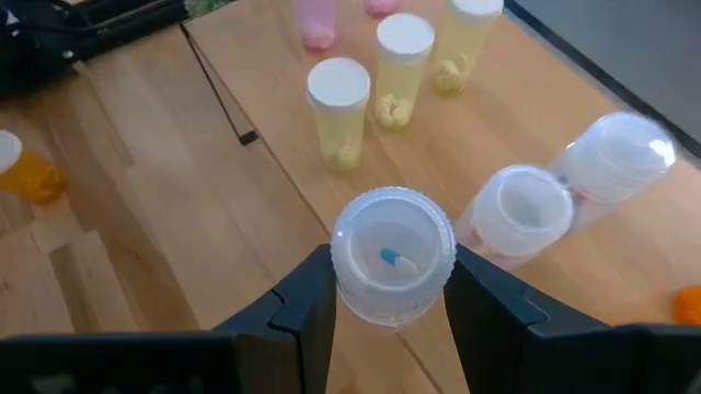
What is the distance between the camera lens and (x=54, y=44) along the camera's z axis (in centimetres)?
39.2

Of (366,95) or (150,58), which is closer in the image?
(366,95)

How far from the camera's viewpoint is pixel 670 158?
0.137 meters

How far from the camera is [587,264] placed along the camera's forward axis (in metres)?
0.179

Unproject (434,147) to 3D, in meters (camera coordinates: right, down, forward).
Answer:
(0.045, -0.029, 0.207)

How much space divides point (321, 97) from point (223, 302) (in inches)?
9.23

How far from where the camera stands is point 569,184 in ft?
0.520

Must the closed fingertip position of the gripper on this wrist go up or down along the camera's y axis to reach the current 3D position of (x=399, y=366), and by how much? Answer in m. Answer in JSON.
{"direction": "down", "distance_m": 0.120}

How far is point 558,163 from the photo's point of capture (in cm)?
16.5

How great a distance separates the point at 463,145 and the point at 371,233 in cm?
13.7

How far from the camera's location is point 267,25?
24.6 centimetres

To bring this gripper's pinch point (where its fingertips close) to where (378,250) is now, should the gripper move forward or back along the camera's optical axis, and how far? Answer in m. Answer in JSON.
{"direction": "back", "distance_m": 0.019}

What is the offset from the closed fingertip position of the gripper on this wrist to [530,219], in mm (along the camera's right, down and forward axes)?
(51, -11, 16)

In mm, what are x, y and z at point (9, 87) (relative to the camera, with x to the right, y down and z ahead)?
(-377, -120, 381)

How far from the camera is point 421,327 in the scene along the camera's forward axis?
16.5cm

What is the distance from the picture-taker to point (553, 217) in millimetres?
126

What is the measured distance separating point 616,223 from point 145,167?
1.311 ft

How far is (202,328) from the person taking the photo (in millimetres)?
299

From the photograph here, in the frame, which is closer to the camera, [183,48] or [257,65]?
[257,65]

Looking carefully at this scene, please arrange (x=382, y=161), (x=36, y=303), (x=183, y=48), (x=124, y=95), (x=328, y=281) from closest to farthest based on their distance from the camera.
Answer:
1. (x=328, y=281)
2. (x=382, y=161)
3. (x=36, y=303)
4. (x=124, y=95)
5. (x=183, y=48)

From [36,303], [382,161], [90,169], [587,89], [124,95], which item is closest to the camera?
[382,161]

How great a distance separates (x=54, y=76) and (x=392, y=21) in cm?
43.7

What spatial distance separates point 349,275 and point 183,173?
1.073 ft

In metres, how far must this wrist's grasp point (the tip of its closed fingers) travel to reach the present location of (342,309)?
0.215

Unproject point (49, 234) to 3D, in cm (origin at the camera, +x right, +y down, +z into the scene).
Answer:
(-29.0, 3.5, 33.0)

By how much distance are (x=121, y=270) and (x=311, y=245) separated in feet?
0.569

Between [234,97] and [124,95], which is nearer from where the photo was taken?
[234,97]
